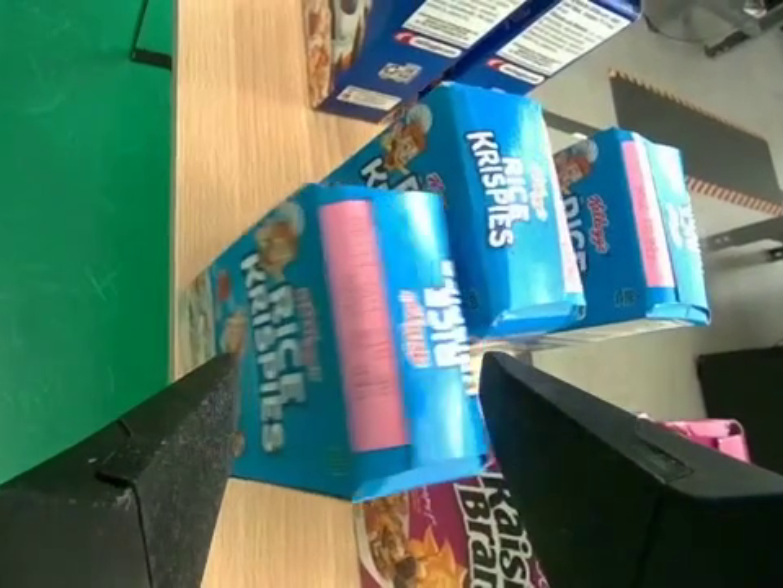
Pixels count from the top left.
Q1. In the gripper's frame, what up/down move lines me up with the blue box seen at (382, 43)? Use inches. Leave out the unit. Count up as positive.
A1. 3.0

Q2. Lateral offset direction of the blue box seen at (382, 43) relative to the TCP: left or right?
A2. right

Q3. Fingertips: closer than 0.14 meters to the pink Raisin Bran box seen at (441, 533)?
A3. yep

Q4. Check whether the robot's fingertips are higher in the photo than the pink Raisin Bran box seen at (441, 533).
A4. yep

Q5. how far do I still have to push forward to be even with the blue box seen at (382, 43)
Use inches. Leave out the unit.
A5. 6.1

